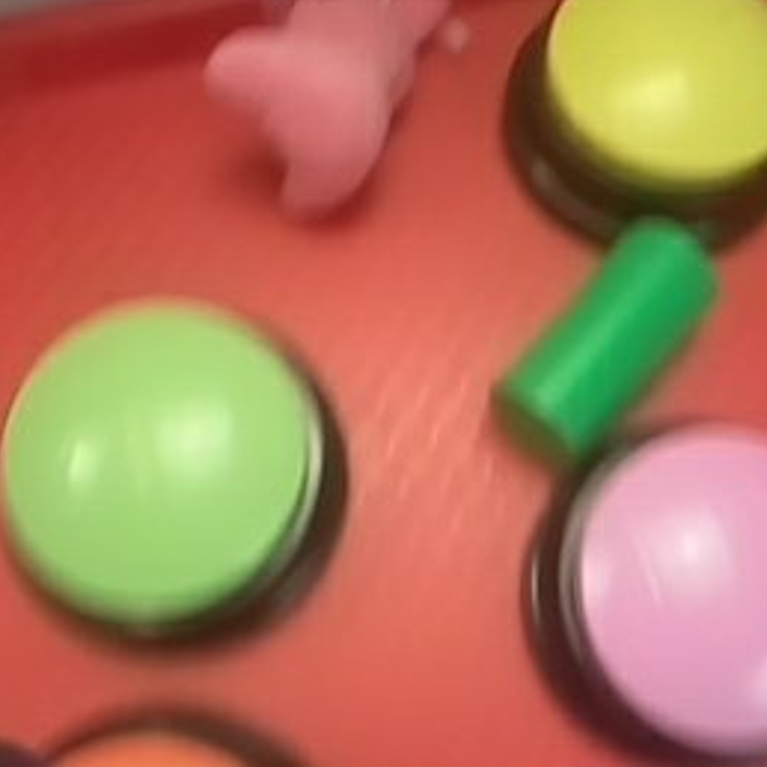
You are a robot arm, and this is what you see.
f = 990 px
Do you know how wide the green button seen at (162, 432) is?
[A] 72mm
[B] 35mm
A
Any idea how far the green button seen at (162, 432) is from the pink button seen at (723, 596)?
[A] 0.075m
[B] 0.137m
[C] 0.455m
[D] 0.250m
B
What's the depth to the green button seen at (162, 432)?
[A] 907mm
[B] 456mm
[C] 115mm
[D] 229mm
D
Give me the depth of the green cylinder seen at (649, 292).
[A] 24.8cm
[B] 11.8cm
A
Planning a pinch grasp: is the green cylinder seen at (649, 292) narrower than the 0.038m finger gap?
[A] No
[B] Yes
B
